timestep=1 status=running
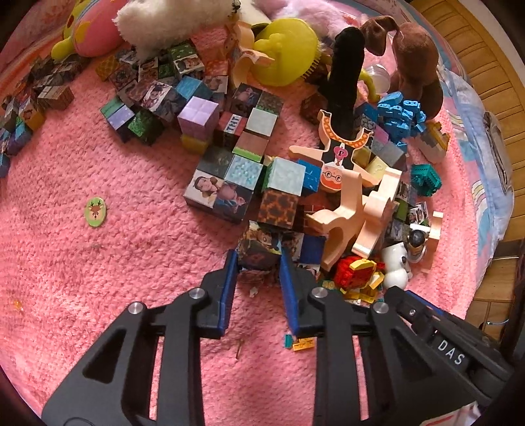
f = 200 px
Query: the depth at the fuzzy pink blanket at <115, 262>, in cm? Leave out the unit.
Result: 12.0
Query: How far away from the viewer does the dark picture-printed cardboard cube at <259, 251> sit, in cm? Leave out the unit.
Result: 11.2
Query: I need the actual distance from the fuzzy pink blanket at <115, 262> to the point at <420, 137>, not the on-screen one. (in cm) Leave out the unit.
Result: 39.1
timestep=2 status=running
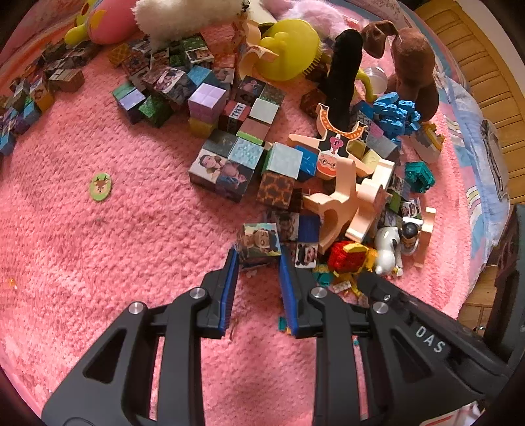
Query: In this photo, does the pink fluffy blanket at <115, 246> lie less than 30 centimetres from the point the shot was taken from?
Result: yep
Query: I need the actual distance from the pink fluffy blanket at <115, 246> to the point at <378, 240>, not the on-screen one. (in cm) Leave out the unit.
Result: 23.5
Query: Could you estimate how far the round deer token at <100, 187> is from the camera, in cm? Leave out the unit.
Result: 12.6
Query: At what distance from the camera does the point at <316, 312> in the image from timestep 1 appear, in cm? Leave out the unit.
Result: 7.1
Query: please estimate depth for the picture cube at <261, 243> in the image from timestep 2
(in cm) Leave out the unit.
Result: 11.4
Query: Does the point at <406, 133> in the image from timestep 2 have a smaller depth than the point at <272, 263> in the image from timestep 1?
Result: nope
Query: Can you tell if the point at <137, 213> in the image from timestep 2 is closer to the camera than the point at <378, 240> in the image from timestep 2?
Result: yep
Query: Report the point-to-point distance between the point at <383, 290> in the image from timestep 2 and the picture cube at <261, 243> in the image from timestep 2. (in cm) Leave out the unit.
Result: 9.9
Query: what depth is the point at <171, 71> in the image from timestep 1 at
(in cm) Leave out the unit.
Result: 13.8
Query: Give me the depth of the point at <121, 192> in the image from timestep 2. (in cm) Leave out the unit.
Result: 13.0
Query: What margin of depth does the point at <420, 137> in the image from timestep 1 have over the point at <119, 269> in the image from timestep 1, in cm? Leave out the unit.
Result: 9.8
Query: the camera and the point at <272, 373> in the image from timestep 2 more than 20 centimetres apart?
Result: nope
